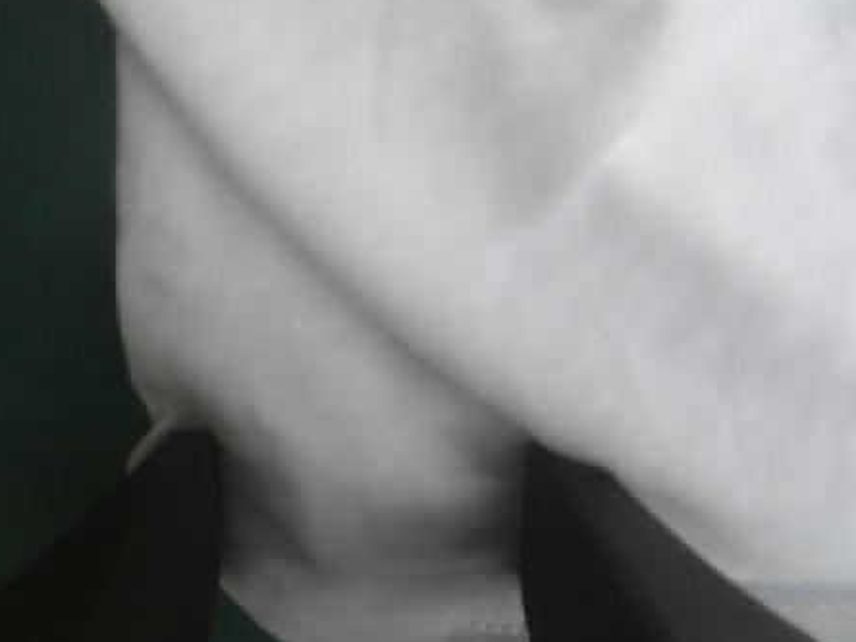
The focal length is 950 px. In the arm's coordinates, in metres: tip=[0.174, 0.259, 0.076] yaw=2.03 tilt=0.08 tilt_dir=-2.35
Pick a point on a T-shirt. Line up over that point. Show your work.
T-shirt: pixel (382, 606)
Going straight down, the gripper lands at: (370, 502)
Offset right in the picture ≈ 0.002 m
Offset up in the picture ≈ -0.013 m
Picture right, in the arm's axes = (cos(yaw), sin(yaw)) = (cos(2.03), sin(2.03)) = (-0.443, 0.896)
Picture up, in the arm's axes = (-sin(yaw), cos(yaw)) = (-0.896, -0.443)
Move = offset right * picture right + offset up * picture up = 0.002 * (-0.443, 0.896) + (-0.013) * (-0.896, -0.443) = (0.011, 0.008) m
New position = tip + move = (0.174, 0.259) + (0.011, 0.008) = (0.185, 0.267) m
Distance to move = sqrt(0.011^2 + 0.008^2) = 0.014 m
Already lined up (within 0.02 m)? 0.014 < 0.02, so yes
